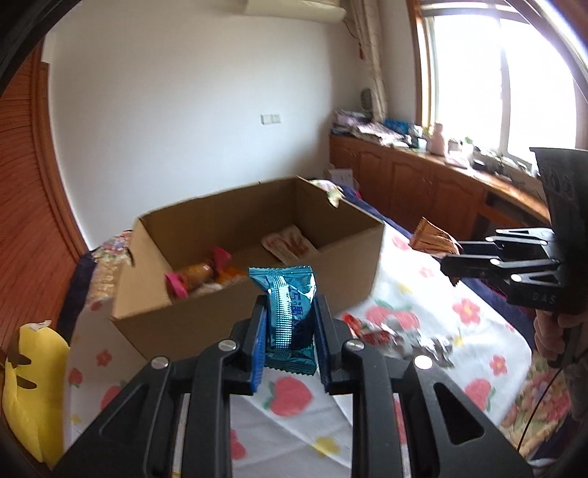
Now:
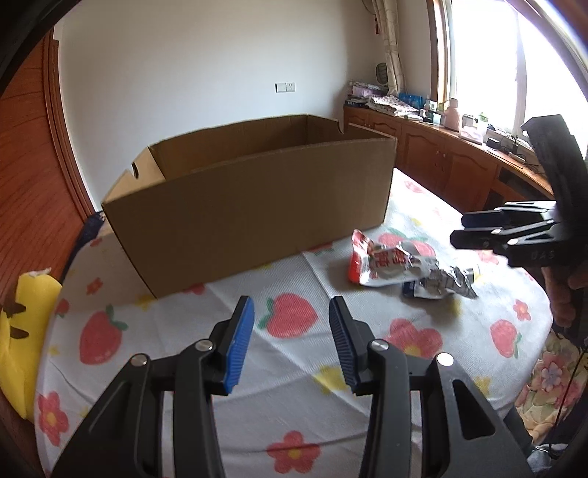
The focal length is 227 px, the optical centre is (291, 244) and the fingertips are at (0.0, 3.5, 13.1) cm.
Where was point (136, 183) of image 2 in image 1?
[135, 275]
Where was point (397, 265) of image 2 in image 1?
[382, 345]
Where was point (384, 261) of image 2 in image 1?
[370, 342]
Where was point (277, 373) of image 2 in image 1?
[281, 443]
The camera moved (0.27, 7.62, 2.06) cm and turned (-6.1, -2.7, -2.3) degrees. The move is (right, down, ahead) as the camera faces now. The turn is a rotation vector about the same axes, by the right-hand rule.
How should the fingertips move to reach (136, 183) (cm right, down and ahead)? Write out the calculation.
Same point in image 1: (135, 275)
Lens distortion: too large to triangulate
Depth by eye ≈ 21.6 cm
Right of the camera ≈ -18.5 cm
Down from the camera ≈ -7.2 cm
Offset = (right, down, depth) - fingertips = (-18.5, -7.2, 21.6) - (0.0, 3.5, 13.1) = (-18.5, -10.7, 8.5) cm
Would the fingertips close on that exact spot? no
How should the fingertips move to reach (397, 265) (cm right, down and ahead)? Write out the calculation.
Same point in image 1: (382, 345)
Lens distortion: too large to triangulate
Depth by eye ≈ 22.1 cm
Right of the camera ≈ 11.1 cm
Down from the camera ≈ 2.2 cm
Offset = (right, down, depth) - fingertips = (11.1, 2.2, 22.1) - (0.0, 3.5, 13.1) = (11.1, -1.3, 9.0) cm
Would the fingertips close on that exact spot? no
